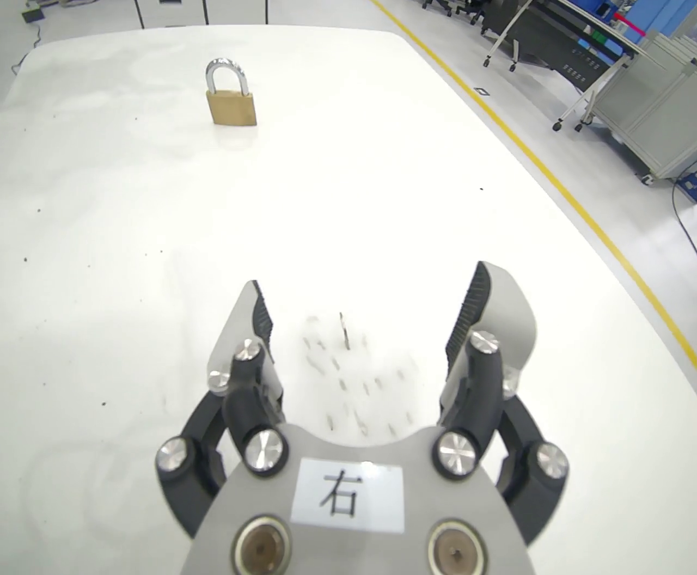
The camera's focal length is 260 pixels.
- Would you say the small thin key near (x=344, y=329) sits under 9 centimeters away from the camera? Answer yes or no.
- no
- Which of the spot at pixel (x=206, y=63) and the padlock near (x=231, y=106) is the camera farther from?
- I'd go with the spot at pixel (x=206, y=63).
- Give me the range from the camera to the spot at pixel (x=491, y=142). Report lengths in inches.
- 13.9 inches from the camera.
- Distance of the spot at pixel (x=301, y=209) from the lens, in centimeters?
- Close to 23.8 centimeters.
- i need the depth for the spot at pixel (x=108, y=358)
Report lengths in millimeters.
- Its depth is about 154 millimeters.
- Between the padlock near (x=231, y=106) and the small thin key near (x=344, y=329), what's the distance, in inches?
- The distance is about 10.2 inches.
